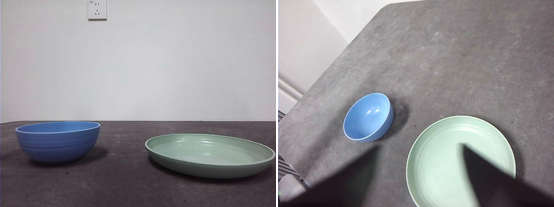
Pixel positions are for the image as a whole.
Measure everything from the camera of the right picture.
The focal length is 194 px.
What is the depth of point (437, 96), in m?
0.487
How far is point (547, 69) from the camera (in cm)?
40.8
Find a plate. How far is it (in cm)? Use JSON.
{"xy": [446, 160], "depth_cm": 38.3}
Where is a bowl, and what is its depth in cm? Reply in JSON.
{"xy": [367, 117], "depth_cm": 52.7}
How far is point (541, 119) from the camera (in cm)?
35.8
